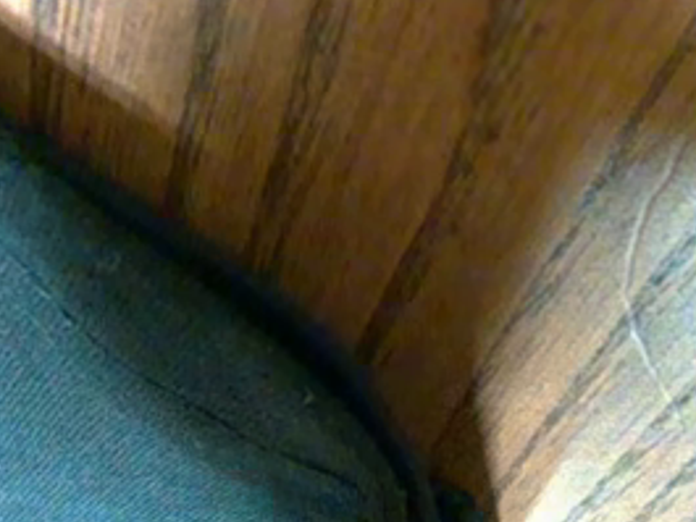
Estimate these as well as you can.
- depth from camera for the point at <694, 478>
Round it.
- about 3 in
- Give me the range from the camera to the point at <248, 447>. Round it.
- about 3 in
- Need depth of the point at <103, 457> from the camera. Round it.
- about 4 in
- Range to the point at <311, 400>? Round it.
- about 3 in
